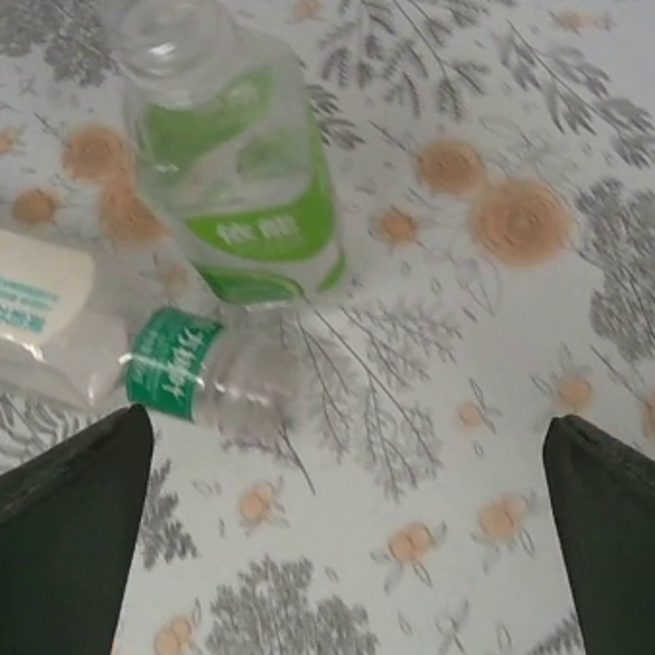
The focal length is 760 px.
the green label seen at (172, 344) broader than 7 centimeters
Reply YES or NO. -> NO
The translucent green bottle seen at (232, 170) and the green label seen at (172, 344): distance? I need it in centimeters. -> 8.4 centimeters
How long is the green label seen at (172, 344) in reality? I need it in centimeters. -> 3.8 centimeters
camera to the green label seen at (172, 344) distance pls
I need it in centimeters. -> 28.1 centimeters
